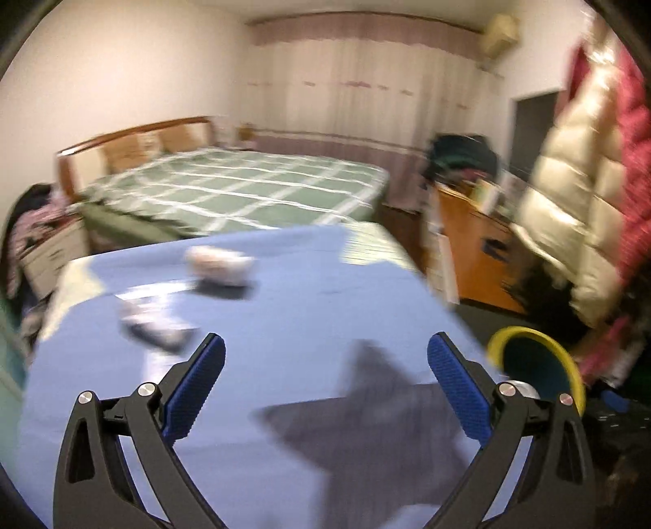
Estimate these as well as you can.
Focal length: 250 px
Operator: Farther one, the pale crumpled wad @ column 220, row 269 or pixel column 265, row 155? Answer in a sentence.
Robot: It would be pixel column 265, row 155.
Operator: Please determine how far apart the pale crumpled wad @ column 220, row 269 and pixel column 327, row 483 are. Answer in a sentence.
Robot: My estimate is 0.9 feet.
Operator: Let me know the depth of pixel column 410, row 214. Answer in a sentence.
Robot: It's 9.1 feet away.
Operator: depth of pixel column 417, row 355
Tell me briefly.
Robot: 0.8 feet, roughly.
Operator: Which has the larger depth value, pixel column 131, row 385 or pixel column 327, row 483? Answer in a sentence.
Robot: That's pixel column 131, row 385.
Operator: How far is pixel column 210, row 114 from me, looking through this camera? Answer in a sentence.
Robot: That's 7.9 feet.
